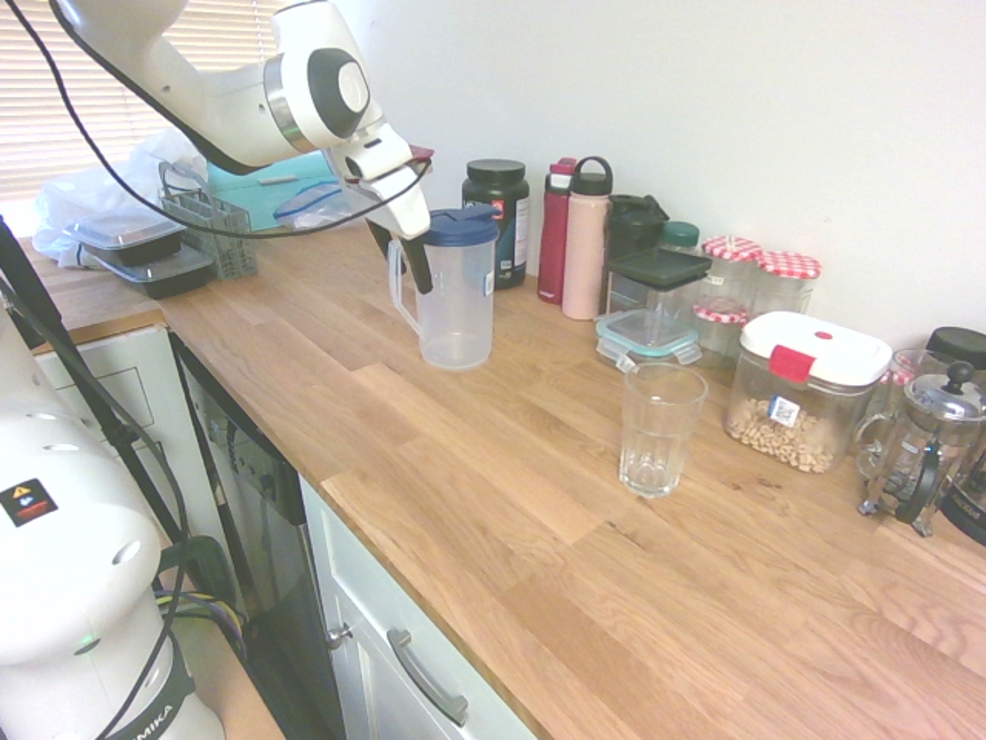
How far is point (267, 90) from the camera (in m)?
0.575
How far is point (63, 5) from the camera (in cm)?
42.8
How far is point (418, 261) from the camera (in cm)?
77.1
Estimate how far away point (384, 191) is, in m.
0.675
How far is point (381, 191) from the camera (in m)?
0.674
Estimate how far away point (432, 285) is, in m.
0.805
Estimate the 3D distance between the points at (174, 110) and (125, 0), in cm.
16.5
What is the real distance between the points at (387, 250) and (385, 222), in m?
0.111
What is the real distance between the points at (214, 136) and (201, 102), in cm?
3.2
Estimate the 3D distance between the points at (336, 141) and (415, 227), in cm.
13.0
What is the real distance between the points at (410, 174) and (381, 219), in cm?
8.5
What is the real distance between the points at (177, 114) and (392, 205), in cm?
22.2
